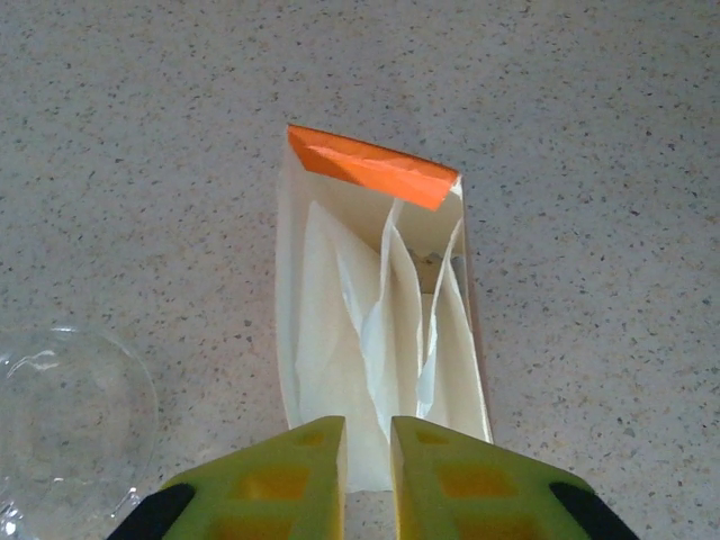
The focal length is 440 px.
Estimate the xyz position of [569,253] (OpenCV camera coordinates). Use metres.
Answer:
(0.115, -0.012, 0.242)

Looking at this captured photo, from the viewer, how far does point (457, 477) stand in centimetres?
7.1

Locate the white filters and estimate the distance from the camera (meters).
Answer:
(339, 316), 0.128 meters

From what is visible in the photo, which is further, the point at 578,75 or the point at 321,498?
the point at 578,75

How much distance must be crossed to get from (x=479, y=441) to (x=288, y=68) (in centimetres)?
26.5

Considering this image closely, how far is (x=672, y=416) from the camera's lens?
222 mm

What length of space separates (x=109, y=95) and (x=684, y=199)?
0.353 metres

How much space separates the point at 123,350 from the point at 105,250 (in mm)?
62

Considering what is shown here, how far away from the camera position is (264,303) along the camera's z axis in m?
0.248

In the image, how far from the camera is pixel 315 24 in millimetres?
282

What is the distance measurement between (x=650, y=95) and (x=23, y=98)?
1.292ft

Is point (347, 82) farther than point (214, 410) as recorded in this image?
Yes

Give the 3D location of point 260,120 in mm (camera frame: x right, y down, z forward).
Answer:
(-62, -95, 271)

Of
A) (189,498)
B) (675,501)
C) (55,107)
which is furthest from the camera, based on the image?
(55,107)

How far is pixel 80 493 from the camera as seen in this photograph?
0.768 feet

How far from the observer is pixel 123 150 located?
0.897 ft

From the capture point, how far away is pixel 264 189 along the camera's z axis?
262 mm

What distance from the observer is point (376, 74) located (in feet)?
0.891

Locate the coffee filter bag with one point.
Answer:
[383,339]
